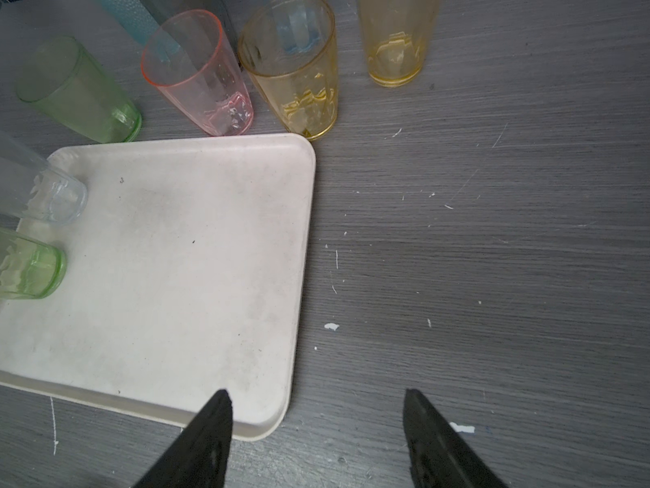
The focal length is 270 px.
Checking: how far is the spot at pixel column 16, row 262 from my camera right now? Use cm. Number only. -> 27.5
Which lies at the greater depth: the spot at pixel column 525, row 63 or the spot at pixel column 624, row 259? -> spot at pixel column 525, row 63
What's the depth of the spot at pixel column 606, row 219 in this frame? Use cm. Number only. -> 21.7
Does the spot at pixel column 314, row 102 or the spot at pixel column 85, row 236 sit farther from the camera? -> spot at pixel column 85, row 236
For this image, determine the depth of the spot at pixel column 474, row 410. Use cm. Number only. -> 20.2
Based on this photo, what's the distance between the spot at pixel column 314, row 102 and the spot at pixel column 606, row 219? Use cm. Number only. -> 25.5
